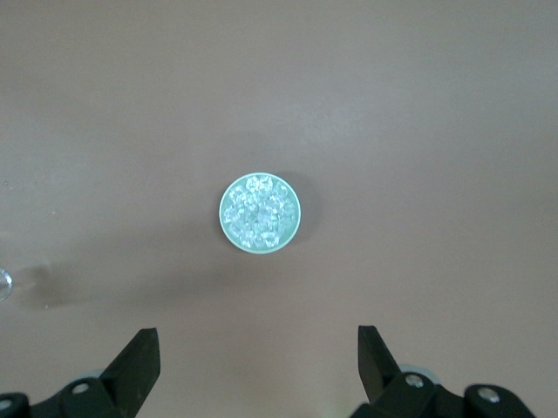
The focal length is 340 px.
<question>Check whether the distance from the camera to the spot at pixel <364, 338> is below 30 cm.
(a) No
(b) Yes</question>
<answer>(b)</answer>
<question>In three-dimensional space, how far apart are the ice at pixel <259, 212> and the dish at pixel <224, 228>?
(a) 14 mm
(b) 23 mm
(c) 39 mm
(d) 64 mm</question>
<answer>(d)</answer>
